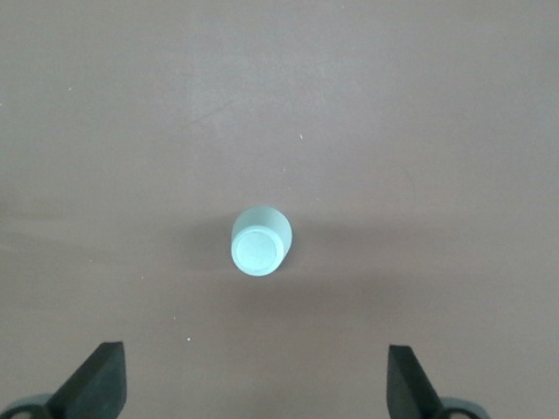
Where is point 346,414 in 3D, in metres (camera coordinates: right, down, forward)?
(0.090, 0.275, 0.602)

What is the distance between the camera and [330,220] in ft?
1.84

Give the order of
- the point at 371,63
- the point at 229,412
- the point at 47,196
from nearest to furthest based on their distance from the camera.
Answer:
the point at 371,63 → the point at 47,196 → the point at 229,412

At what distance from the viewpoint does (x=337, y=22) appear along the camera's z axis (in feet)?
1.71

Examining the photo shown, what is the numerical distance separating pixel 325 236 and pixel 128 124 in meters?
0.28

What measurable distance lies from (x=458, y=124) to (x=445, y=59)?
0.08 metres

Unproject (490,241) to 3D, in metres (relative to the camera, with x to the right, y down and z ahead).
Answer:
(0.268, 0.040, 0.559)

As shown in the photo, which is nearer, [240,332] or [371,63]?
[371,63]

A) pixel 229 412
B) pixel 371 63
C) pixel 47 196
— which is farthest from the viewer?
pixel 229 412

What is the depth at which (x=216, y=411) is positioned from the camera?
60.6 centimetres

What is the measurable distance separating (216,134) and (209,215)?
0.10 meters

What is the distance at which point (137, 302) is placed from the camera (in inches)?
23.01

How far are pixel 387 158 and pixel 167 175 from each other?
273mm

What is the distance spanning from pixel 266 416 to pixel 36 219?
0.40m

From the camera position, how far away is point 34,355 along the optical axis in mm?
599

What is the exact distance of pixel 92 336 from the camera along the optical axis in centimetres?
59.3

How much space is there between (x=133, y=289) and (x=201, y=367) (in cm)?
13.7

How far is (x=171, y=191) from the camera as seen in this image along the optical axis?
0.56m

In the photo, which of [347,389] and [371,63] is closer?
[371,63]

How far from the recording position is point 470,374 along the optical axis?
58.8 cm

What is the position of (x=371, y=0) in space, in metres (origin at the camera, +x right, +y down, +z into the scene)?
(0.109, -0.248, 0.516)

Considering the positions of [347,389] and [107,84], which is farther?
[347,389]

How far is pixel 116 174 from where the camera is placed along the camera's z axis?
1.830 ft
